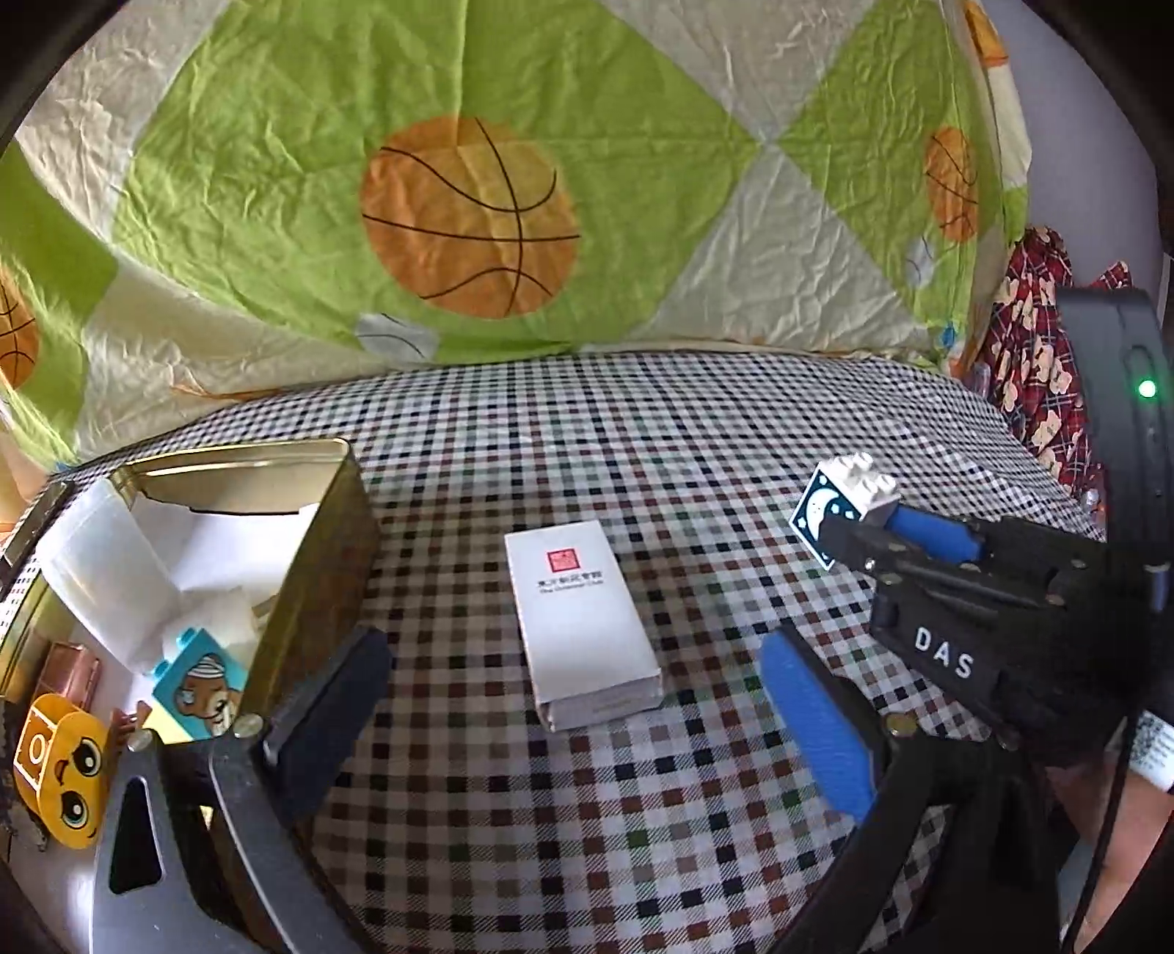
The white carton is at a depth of 14.5 centimeters.
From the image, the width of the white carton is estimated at 4.0 centimeters.
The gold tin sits 14.4 centimeters from the camera.
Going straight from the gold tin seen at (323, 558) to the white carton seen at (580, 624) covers 9.5 centimeters.
